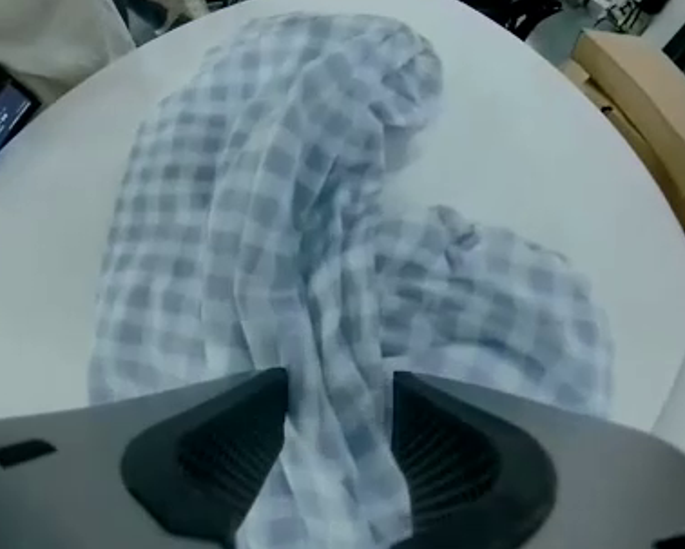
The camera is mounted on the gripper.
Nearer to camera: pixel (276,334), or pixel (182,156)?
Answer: pixel (276,334)
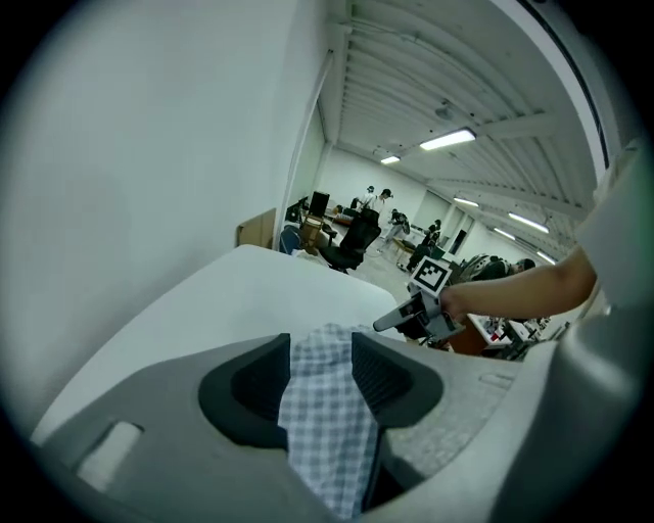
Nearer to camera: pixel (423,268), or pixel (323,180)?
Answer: pixel (423,268)
